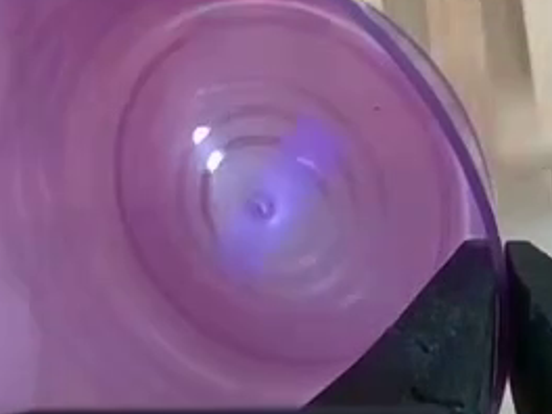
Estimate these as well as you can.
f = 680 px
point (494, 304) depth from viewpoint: 8.1 cm
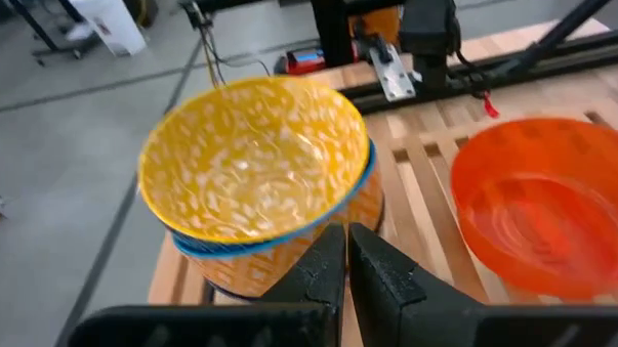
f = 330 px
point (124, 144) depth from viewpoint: 231.0 cm
